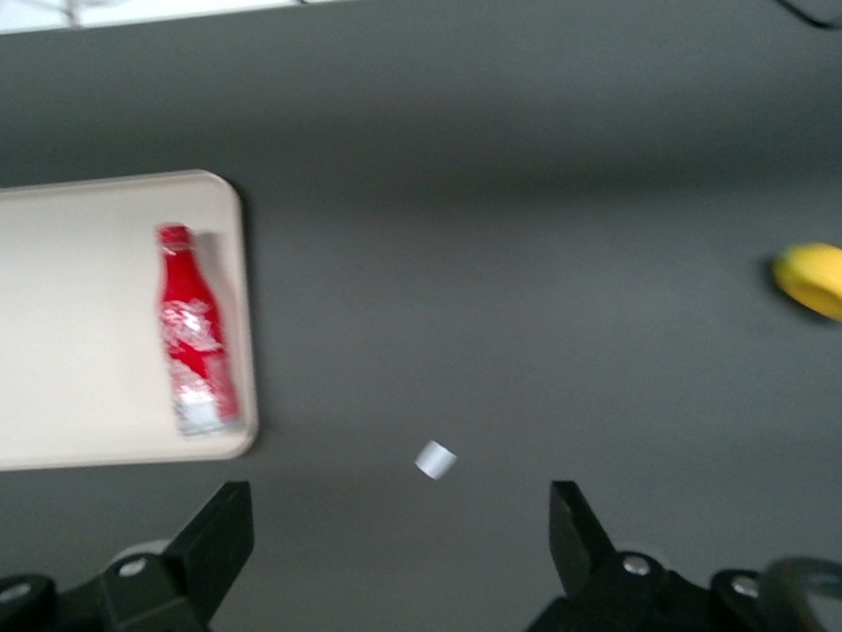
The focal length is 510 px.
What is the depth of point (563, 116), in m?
0.47
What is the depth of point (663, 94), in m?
0.46
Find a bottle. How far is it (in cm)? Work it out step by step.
Position in the image: (188, 310)
Edges: (174, 224), (210, 431)
Size in the image = √((210 − 174)² + (431 − 224)²) = 210 px
True size ≈ 19.4 cm
Depth = focal length × true size ÷ size in the image = 510 × 19.4 ÷ 210 = 47.1 cm
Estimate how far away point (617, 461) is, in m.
0.46
